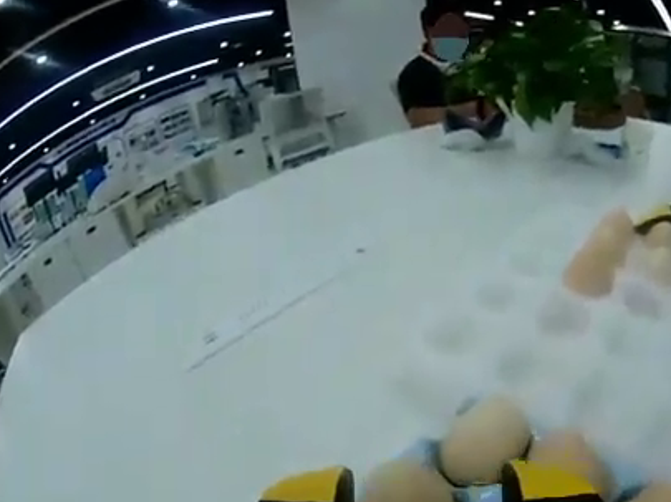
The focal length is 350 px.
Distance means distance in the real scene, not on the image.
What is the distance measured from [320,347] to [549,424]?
0.196 m

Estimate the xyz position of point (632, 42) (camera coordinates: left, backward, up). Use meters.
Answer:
(-4.047, -3.174, 3.496)

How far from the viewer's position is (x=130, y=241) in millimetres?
2310

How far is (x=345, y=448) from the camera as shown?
19.8cm

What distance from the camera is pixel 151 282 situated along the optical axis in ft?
1.781

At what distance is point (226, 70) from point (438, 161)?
16.851 feet

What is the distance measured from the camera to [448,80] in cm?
71.1

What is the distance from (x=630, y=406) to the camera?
0.123 m

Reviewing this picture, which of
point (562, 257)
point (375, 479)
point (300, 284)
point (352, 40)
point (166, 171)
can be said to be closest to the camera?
point (375, 479)

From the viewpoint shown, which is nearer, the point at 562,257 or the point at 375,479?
the point at 375,479

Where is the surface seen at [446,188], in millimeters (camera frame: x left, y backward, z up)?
(-183, -567, 110)

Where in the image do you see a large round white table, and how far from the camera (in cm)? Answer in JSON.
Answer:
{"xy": [207, 398], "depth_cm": 27.1}

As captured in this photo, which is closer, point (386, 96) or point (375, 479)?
point (375, 479)

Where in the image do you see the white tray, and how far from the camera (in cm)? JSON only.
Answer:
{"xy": [572, 357], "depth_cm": 16.8}

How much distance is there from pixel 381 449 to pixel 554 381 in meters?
0.112

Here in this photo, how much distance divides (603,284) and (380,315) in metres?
0.193

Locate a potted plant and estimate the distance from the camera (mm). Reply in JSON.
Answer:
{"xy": [547, 58], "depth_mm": 495}

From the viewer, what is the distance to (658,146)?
2.190 ft

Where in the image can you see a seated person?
(436,67)

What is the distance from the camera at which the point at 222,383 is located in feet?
0.930

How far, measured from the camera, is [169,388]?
0.970 ft
